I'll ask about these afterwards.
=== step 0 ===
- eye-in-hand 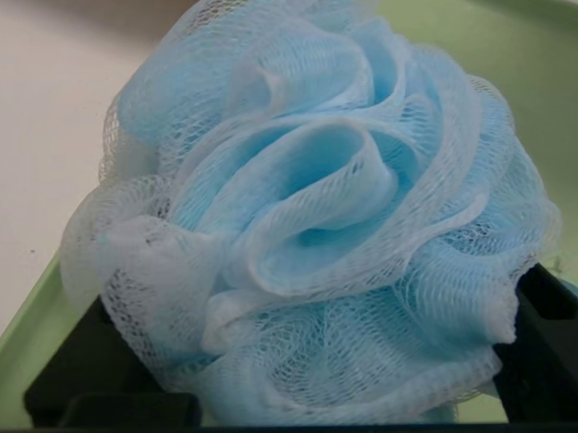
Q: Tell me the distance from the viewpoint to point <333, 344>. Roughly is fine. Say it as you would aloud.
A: seventy millimetres
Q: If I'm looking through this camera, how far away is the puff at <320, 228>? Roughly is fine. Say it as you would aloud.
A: seventy millimetres
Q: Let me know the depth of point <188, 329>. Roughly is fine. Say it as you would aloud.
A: sixty-seven millimetres
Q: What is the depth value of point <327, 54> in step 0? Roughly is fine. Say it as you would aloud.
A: seventy-five millimetres
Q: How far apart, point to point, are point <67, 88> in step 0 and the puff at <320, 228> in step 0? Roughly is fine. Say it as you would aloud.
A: one hundred eighty-one millimetres
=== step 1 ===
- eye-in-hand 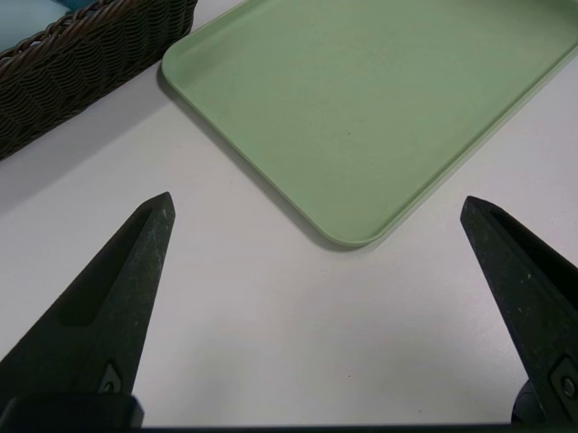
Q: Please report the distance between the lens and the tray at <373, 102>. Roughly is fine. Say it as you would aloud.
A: three hundred sixty-four millimetres
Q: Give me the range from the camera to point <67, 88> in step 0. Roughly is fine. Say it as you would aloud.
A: one hundred ninety-two millimetres
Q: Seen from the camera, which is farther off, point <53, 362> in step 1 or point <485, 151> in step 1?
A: point <485, 151> in step 1
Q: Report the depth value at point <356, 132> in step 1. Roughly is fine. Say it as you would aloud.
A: three hundred fifty millimetres
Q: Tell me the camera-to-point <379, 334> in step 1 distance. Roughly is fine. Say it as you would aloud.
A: two hundred eighty millimetres
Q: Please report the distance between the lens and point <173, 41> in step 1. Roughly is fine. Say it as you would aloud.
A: three hundred seventy-seven millimetres
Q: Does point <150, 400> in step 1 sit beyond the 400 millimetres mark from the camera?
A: no
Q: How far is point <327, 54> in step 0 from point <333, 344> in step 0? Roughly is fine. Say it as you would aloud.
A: fifty-five millimetres
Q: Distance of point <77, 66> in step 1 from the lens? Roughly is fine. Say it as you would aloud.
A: three hundred six millimetres
